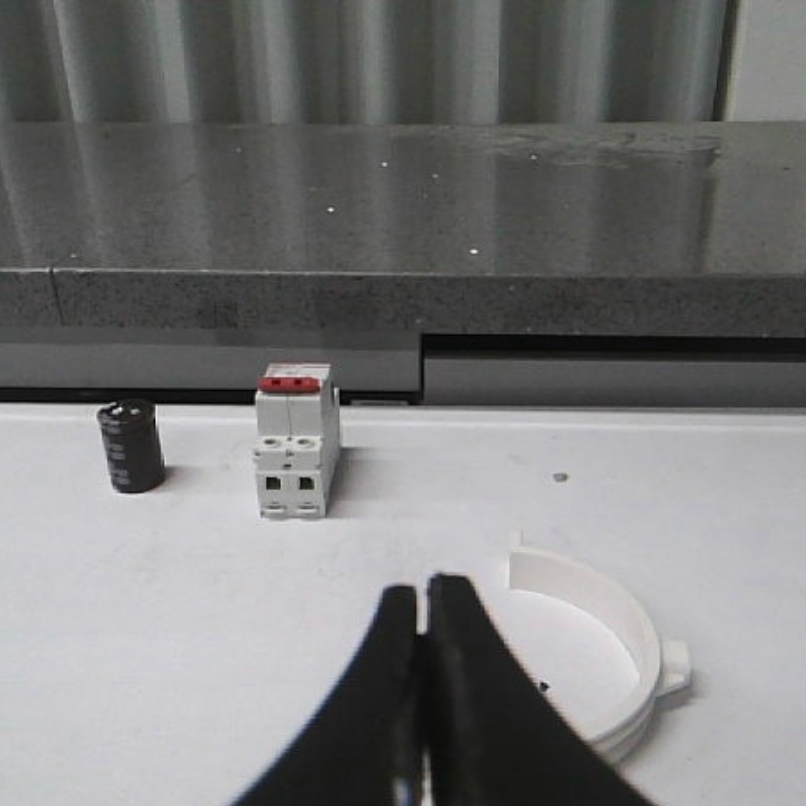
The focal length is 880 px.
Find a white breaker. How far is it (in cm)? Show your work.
Pixel: (297, 453)
Endpoints: (297, 363), (297, 517)
Size in the image = 517 − 363 = 154 px
Real size ≈ 8.4 cm
Depth = focal length × real size / size in the image = 880 × 8.4 / 154 = 48.0 cm
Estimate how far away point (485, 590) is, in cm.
42.0
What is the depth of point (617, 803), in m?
0.067
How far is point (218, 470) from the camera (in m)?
0.522
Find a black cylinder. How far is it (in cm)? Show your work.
Pixel: (129, 445)
Endpoints: (123, 401), (139, 493)
Size in the image = √((139 − 123)² + (493 − 401)²) = 93 px
Real size ≈ 5.3 cm
Depth = focal length × real size / size in the image = 880 × 5.3 / 93 = 50.2 cm
